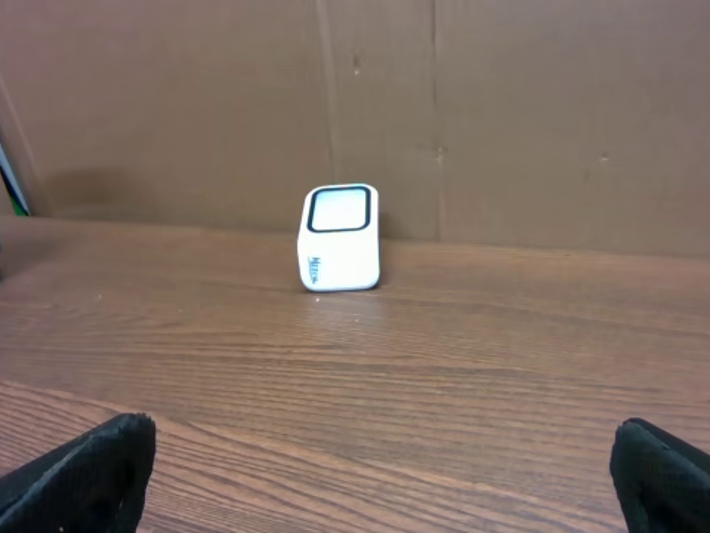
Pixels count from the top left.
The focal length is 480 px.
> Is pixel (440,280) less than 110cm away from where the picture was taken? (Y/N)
Y
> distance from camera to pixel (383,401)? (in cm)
Approx. 37.3cm
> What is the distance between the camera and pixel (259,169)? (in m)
Approx. 0.714m
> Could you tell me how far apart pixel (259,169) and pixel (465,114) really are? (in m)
Approx. 0.312m
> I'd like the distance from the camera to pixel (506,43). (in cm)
Approx. 51.5cm
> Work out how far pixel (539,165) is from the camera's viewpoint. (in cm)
Approx. 55.7cm
